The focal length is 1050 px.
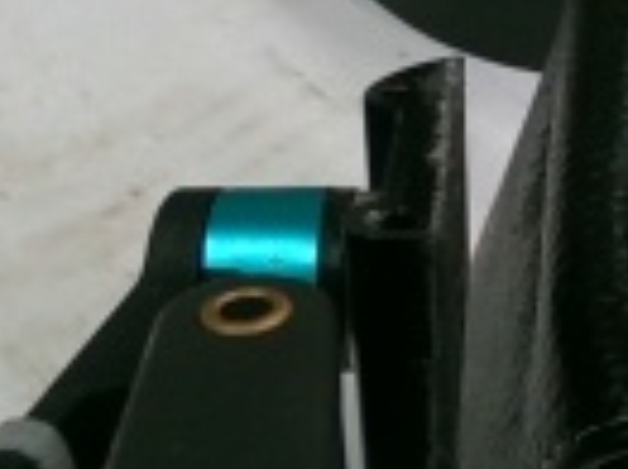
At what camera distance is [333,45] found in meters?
0.292

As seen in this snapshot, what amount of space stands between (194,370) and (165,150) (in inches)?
7.80

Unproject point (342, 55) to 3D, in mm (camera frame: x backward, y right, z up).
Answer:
(-289, 9, 50)

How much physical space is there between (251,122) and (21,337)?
0.079 metres

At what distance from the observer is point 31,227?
253 millimetres

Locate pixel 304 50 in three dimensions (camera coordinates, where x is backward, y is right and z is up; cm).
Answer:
(-29.2, -0.2, 5.1)

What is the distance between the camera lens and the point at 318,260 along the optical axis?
0.091m

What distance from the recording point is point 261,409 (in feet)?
0.225

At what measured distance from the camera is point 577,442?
0.090 metres

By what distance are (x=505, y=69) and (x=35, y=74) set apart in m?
0.124

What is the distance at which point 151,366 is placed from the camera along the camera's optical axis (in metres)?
0.075

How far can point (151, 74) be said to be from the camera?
28.7 cm

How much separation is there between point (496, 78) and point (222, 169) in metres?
0.078

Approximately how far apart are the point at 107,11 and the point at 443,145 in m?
0.226

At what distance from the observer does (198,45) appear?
294mm

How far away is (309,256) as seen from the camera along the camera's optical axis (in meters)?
0.091

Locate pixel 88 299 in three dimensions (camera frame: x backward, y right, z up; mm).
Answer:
(-238, -47, -14)
